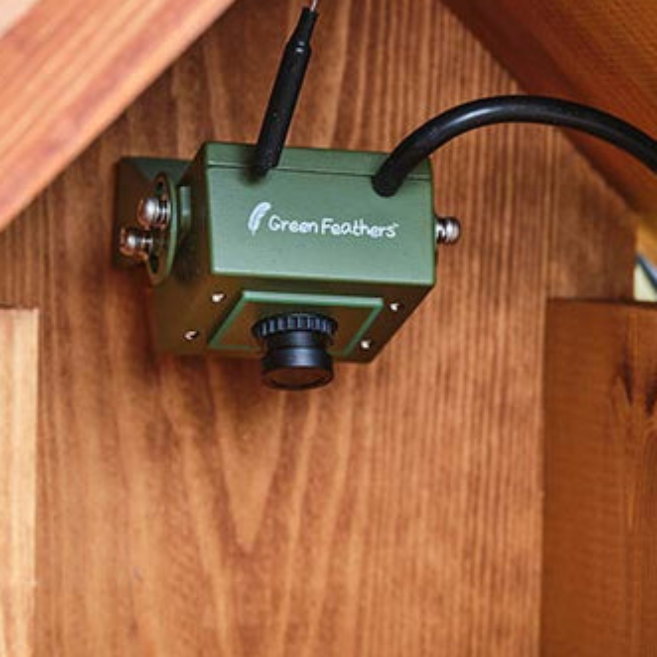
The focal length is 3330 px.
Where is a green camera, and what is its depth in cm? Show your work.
Position in the image: (278, 257)
Endpoints: (116, 241), (433, 272)
Size in pixels = √((433 - 116)² + (272 - 241)²) = 319 px
Actual size ≈ 6.1 cm
Depth = focal length × actual size / size in pixels = 3330 × 6.1 / 319 = 63.7 cm
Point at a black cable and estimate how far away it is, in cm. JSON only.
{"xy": [606, 133], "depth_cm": 66.2}
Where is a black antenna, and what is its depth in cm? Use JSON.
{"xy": [286, 80], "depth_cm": 63.2}
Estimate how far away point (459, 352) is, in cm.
71.7
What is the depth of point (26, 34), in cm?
55.0
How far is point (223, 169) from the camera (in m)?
0.633
